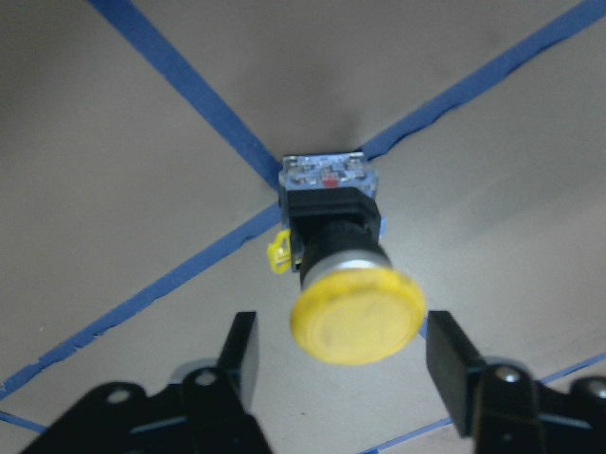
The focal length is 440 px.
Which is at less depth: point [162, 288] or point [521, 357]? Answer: point [162, 288]
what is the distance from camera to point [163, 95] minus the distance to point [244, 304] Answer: around -2.9 inches
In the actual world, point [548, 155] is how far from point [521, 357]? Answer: around 6.2 inches
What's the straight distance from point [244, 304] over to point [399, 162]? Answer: around 4.3 inches
